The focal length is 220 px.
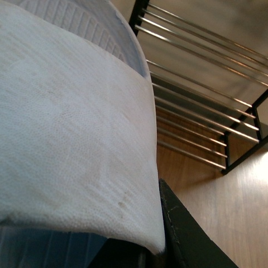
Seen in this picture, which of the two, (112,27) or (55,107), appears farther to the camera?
(112,27)

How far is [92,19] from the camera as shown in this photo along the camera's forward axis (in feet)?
0.329

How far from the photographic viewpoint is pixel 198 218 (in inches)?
24.15

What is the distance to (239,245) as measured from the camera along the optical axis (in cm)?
59.7

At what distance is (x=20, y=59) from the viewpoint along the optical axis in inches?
2.60

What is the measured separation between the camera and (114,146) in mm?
65

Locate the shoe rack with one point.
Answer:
(200,118)

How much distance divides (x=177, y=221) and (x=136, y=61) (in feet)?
0.228

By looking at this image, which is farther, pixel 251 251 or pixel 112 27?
pixel 251 251

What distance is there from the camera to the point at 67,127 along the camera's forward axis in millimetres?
61

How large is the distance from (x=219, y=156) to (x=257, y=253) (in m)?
0.306

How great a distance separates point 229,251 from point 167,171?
0.268 m

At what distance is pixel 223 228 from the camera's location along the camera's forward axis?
61.6cm

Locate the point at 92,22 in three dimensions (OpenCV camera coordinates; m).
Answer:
(-0.018, -0.050, 0.100)

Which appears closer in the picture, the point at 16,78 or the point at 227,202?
the point at 16,78

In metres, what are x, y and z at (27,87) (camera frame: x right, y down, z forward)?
(-0.030, -0.013, 0.062)

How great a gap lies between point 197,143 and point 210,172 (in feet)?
0.370

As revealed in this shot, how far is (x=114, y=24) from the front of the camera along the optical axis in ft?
0.341
